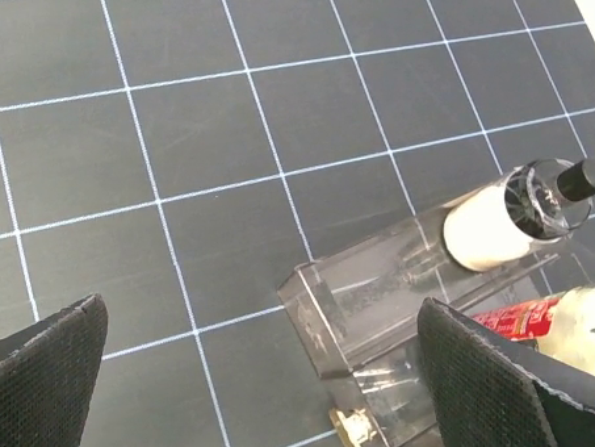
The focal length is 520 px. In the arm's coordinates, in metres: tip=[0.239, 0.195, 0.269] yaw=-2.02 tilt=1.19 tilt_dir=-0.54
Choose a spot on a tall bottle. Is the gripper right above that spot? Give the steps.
Tall bottle: pixel (526, 211)
Spot straight below the gripper: (186, 373)
Error right in the picture ≈ 0.223 m
Error up in the picture ≈ 0.111 m
Picture right, in the arm's axes = (cos(yaw), sin(yaw)) = (cos(-2.02), sin(-2.02)) = (-0.434, -0.901)
Picture up, in the arm's axes = (-sin(yaw), cos(yaw)) = (0.901, -0.434)
Move = error right × picture right + error up × picture up = 0.223 × (-0.434, -0.901) + 0.111 × (0.901, -0.434) = (0.003, -0.249) m
Goal = tip + move = (0.239, 0.195) + (0.003, -0.249) = (0.242, -0.054) m
Distance to move = √(0.003² + (-0.249)²) = 0.249 m
Lined up (within 0.02 m)? 0.249 ≥ 0.02, so no
